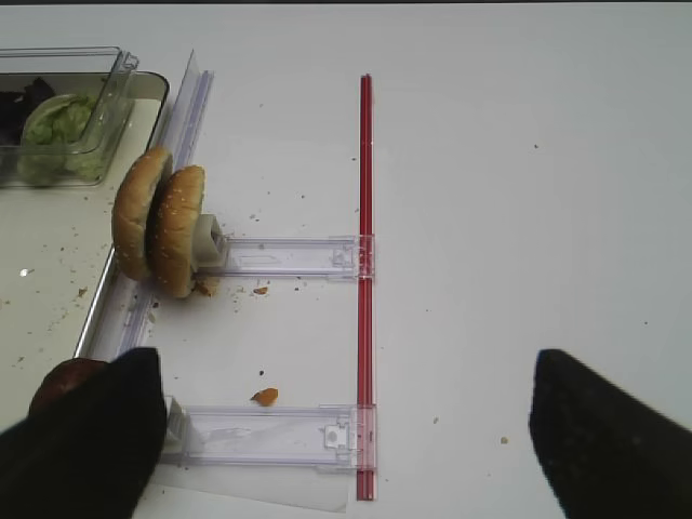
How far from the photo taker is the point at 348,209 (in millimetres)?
439

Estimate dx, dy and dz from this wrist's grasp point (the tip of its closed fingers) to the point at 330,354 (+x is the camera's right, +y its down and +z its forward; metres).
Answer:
(-0.013, 0.043, 0.243)

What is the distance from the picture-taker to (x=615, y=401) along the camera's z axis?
92mm

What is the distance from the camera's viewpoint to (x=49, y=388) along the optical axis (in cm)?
28.5

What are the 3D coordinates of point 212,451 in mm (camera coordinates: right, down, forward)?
(-84, 127, 325)

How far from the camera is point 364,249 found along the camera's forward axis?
415 millimetres

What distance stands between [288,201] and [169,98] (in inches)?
7.07

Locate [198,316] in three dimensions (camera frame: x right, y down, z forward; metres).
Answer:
(-0.108, 0.053, 0.381)

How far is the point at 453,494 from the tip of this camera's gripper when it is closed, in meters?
0.230

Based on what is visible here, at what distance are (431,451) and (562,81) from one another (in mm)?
396

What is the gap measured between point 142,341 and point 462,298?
22.9 cm

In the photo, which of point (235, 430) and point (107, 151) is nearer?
point (235, 430)

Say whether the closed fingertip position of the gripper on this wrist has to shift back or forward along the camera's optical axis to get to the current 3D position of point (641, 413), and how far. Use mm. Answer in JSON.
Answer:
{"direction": "back", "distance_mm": 31}

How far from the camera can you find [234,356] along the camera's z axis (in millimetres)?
362

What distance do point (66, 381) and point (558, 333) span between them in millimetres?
310

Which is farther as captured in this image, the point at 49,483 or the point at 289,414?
the point at 289,414

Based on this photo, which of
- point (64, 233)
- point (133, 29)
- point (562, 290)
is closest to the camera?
point (562, 290)

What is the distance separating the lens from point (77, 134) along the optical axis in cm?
46.8

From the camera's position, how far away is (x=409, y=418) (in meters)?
0.336

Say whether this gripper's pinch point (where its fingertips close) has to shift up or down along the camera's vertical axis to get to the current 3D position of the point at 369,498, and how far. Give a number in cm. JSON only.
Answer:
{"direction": "down", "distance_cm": 11.6}

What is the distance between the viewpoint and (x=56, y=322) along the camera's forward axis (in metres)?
0.378

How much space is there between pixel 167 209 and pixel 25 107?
10.66 inches

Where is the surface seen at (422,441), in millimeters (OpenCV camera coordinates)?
(45, 123, 327)

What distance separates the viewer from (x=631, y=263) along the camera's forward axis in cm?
40.4

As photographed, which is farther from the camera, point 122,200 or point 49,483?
point 122,200

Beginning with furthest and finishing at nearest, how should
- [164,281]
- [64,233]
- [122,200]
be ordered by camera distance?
[64,233] > [164,281] > [122,200]

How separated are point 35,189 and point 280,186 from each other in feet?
0.683
